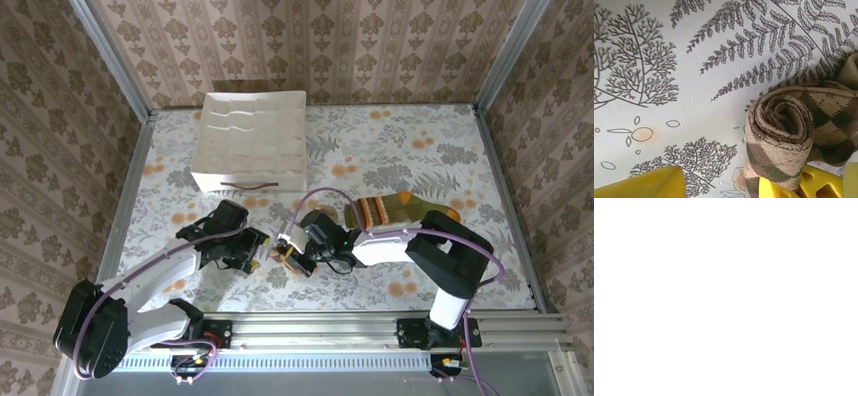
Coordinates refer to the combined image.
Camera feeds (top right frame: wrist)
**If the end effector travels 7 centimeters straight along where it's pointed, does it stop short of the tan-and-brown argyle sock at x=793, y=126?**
no

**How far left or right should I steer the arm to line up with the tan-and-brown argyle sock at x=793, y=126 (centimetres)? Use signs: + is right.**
+1.4

